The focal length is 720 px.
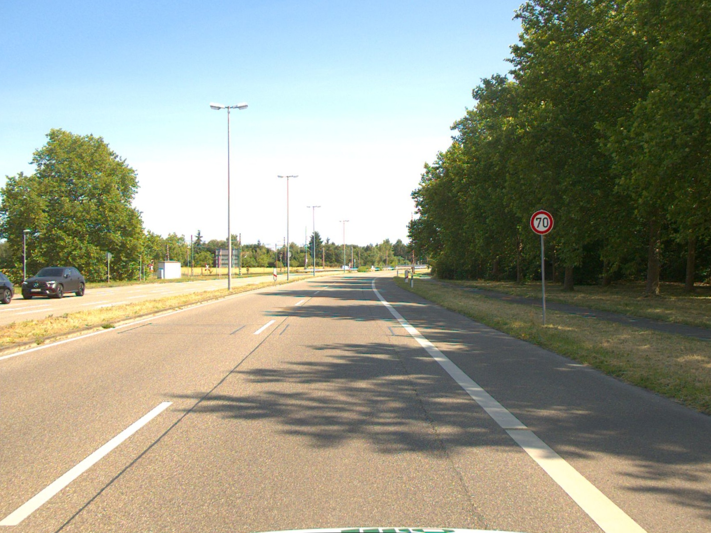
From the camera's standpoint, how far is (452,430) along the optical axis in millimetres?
6916

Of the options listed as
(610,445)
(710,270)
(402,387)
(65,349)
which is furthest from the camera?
(710,270)

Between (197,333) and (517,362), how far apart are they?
25.2 ft

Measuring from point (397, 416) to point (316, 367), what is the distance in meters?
3.75

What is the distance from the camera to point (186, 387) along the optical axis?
9.23 m

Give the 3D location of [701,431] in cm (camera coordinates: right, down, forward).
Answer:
(333, 152, 690)

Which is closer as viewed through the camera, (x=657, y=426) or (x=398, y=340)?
(x=657, y=426)

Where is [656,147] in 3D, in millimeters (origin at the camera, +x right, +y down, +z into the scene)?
(8961, -3382, 21302)

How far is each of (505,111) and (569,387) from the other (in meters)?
29.2

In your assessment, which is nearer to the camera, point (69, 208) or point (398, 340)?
point (398, 340)

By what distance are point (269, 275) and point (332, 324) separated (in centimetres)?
4330

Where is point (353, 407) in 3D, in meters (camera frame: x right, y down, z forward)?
(-0.02, 1.50, 8.02)

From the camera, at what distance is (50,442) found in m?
6.36

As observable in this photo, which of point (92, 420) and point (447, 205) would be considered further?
point (447, 205)

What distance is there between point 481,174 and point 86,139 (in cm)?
4926

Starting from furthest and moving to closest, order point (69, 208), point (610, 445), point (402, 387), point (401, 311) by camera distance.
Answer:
point (69, 208)
point (401, 311)
point (402, 387)
point (610, 445)

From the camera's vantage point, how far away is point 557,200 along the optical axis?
3169 cm

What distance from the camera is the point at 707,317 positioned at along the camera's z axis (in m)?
23.1

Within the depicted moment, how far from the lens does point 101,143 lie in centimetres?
7981

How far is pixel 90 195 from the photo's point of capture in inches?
3099

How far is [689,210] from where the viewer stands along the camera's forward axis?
24.1 meters

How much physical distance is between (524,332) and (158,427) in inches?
443

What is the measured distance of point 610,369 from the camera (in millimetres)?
10700
